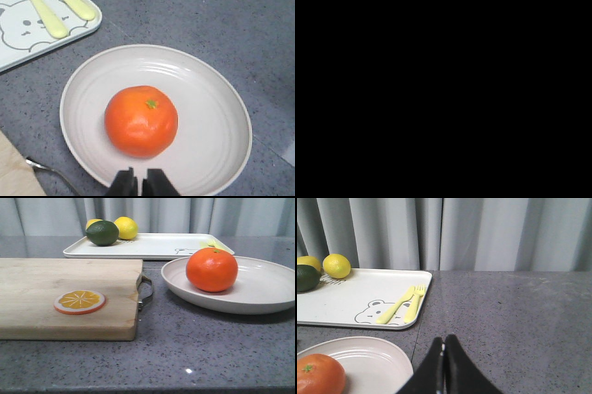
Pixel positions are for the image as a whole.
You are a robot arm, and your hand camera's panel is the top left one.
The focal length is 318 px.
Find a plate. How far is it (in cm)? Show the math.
Position in the image: (211, 150)
Endpoints: (60, 101), (251, 140)
Size in the image = sqrt((251 - 60)^2 + (140 - 101)^2) = 195 px
Actual size ≈ 19.8 cm
Depth = focal length * actual size / size in the image = 318 * 19.8 / 195 = 32.3 cm
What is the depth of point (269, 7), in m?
0.526
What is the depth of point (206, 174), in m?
0.324
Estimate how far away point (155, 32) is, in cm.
44.3
